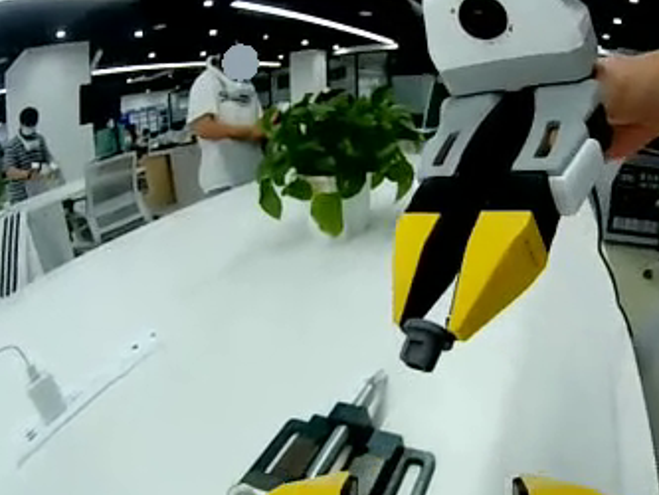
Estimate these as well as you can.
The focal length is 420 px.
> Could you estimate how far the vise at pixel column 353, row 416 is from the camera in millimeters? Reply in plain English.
From the look of it, the vise at pixel column 353, row 416 is 299 mm from the camera.
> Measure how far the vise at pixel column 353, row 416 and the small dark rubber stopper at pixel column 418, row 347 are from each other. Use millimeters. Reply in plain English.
The segment joining the vise at pixel column 353, row 416 and the small dark rubber stopper at pixel column 418, row 347 has a length of 189 mm.
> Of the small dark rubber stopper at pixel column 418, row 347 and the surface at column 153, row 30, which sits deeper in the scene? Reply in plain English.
Between the small dark rubber stopper at pixel column 418, row 347 and the surface at column 153, row 30, the object deeper in the scene is the surface at column 153, row 30.
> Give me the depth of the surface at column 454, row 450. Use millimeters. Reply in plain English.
The estimated depth of the surface at column 454, row 450 from the camera is 301 mm.
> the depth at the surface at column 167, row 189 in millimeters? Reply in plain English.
The surface at column 167, row 189 appears at a camera distance of 4814 mm.
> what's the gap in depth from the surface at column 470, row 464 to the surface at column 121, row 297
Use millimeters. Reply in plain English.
The depth of the surface at column 121, row 297 minus the depth of the surface at column 470, row 464 comes out to 407 mm.
